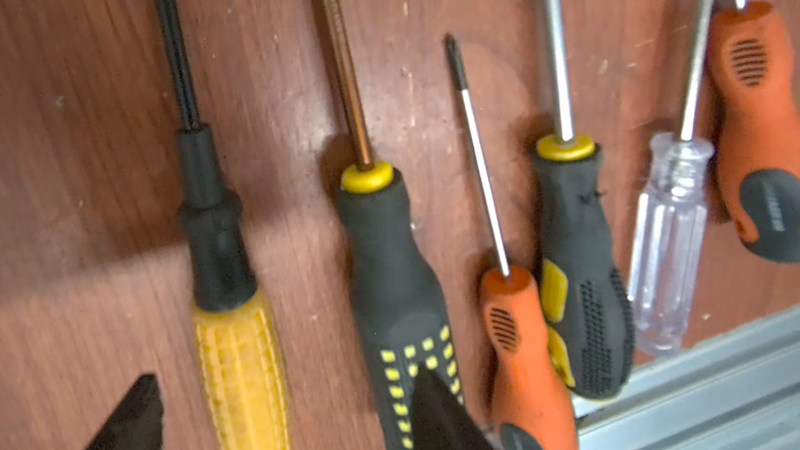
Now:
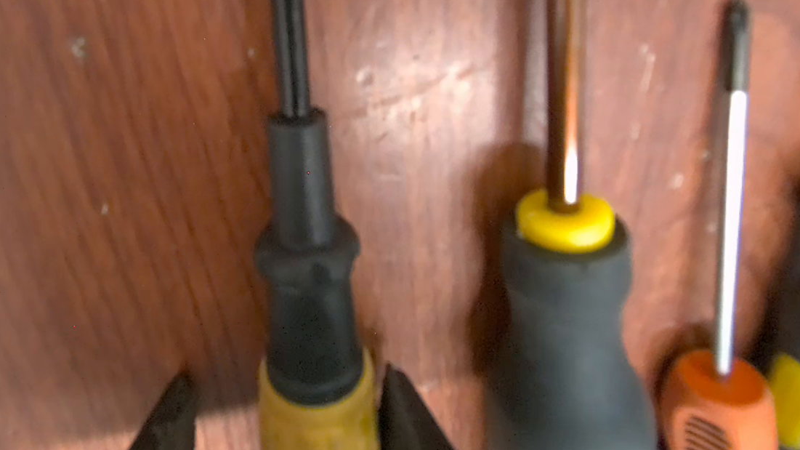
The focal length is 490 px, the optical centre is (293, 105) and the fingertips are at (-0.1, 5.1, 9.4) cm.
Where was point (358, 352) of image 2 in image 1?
[251, 274]
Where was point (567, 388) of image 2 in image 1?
[381, 280]
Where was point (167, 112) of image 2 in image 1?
[117, 136]
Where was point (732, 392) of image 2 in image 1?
[511, 287]
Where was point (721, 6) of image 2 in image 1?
[442, 41]
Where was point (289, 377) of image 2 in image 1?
[204, 295]
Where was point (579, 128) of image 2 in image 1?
[363, 120]
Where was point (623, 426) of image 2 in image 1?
[419, 299]
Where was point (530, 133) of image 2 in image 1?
[345, 127]
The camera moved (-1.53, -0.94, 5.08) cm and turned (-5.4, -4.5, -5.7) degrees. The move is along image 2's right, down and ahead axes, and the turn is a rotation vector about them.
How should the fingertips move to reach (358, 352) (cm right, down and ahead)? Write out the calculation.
Match in image 1: (251, 274)
Lens distortion: small
Corrected for the turn = (251, 274) rotated by (5.4, 4.5, 5.7) degrees = (276, 220)
Shift in y = 220 - 352 = -132 px
Pixels from centre = 220 - 105 = 115 px
Depth = (focal length × move down - pixels from centre × move ahead) / shift = (490 × (-0.94) - 115 × 5.08) / (-132) = (-460.6 - 584.2) / (-132) = -1044.8 / (-132) = 7.9 cm
Right of the camera ≈ 1.0 cm
Down from the camera ≈ 3.7 cm
Offset = (right, down, depth) - fingertips = (1.0, 3.7, 7.9) - (-0.1, 5.1, 9.4) = (1.1, -1.4, -1.5) cm
Between the fingers? no
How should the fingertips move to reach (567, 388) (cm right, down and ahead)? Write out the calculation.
Match in image 1: (381, 280)
Lens distortion: small
Corrected for the turn = (381, 280) rotated by (5.4, 4.5, 5.7) degrees = (403, 241)
Shift in x = 403 - 567 = -164 px
Pixels from centre = 403 - 293 = 110 px
Depth = (focal length × move right - pixels from centre × move ahead) / shift = (490 × (-1.53) - 110 × 5.08) / (-164) = (-749.7 - 558.8) / (-164) = -1308.5 / (-164) = 8.0 cm
Right of the camera ≈ 4.5 cm
Down from the camera ≈ 4.3 cm
Offset = (right, down, depth) - fingertips = (4.5, 4.3, 8.0) - (-0.1, 5.1, 9.4) = (4.6, -0.8, -1.4) cm
Between the fingers? maybe
